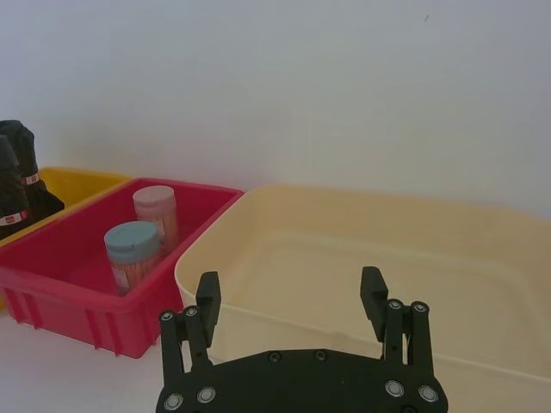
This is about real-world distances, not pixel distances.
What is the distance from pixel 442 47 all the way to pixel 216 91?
269 mm

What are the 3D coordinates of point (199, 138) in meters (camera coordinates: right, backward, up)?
(-0.112, -0.488, 0.098)

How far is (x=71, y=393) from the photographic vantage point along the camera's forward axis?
0.898ft

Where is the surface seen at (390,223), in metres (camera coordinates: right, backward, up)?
(0.149, -0.444, -0.022)

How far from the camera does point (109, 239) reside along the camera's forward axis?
32.2cm

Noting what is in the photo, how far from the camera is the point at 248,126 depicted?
0.46 metres

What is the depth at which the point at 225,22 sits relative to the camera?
1.312 feet

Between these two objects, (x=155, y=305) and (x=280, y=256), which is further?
(x=280, y=256)

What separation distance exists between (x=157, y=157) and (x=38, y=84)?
222 mm

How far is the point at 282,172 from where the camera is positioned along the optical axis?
0.47 meters

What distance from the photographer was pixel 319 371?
4.24 inches

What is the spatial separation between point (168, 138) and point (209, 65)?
13.2 centimetres

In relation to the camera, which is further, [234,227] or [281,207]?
[281,207]

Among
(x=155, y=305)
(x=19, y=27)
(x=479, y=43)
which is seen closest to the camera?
(x=155, y=305)

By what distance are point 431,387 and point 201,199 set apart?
41.6 centimetres

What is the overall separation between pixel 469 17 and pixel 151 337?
42.6 cm

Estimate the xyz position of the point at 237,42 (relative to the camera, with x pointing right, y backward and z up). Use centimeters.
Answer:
(-4.8, -40.7, 19.8)

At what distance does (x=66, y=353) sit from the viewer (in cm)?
30.5

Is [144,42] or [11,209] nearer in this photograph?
[11,209]

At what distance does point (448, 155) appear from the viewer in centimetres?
38.8

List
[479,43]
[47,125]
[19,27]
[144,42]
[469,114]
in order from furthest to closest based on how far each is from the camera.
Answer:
[47,125], [19,27], [144,42], [469,114], [479,43]

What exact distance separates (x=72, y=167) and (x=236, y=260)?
36.9cm

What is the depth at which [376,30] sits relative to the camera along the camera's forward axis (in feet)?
1.15
